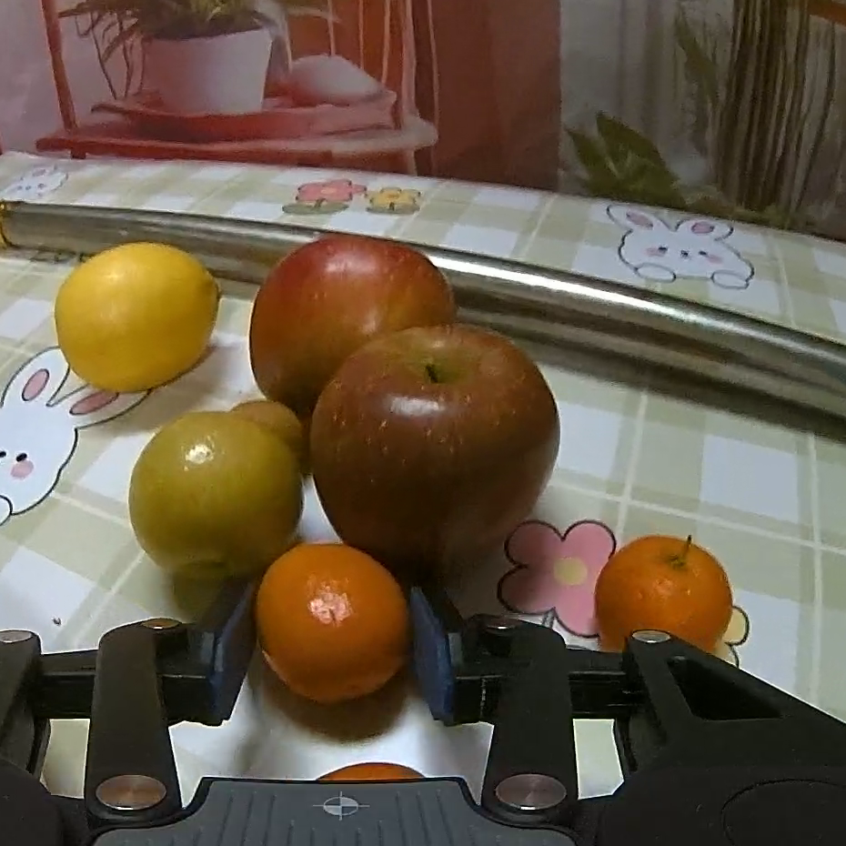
required jaw opening for the lemon:
63 millimeters.
the lemon range from camera:
229 millimeters.
camera depth of the tangerine:
144 millimeters.
